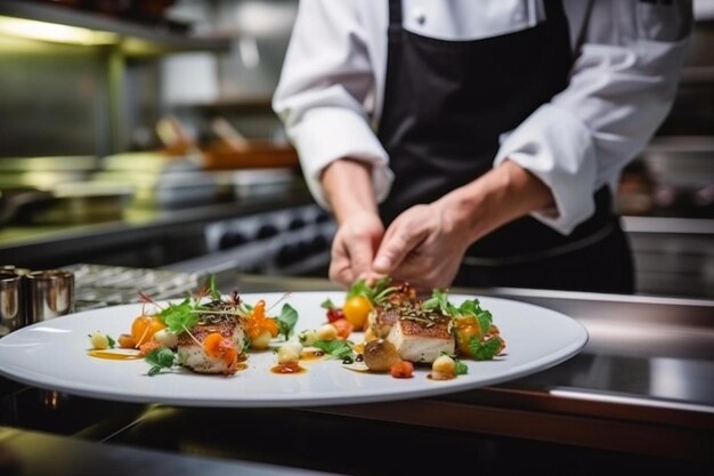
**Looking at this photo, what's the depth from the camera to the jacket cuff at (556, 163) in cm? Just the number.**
128.4

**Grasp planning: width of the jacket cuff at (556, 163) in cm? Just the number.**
12.9

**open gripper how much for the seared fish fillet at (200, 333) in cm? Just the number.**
4.5

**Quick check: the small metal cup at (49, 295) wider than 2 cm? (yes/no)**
Yes

